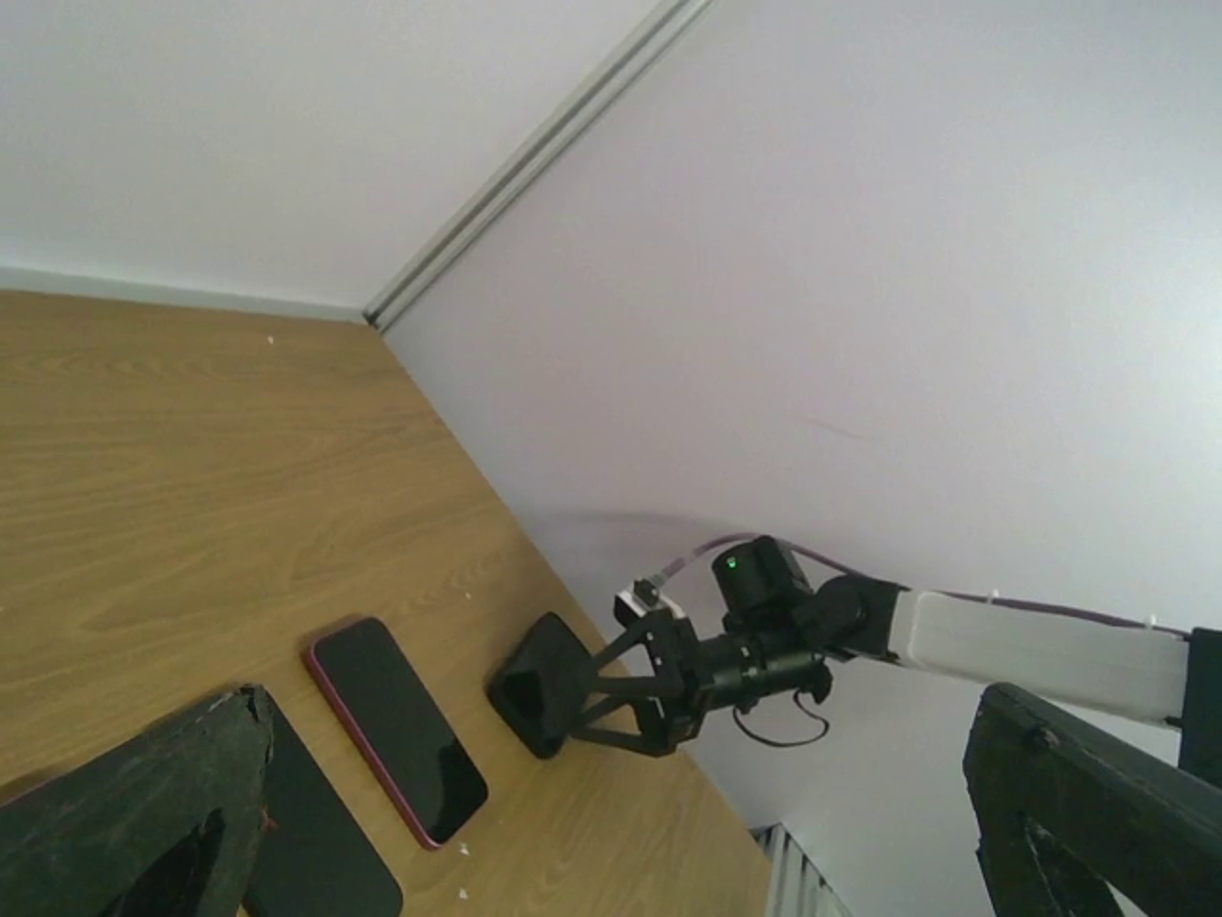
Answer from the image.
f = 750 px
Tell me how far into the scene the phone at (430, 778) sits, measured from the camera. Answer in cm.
Approx. 46.5 cm

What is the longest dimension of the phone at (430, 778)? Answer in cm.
Approx. 14.4 cm

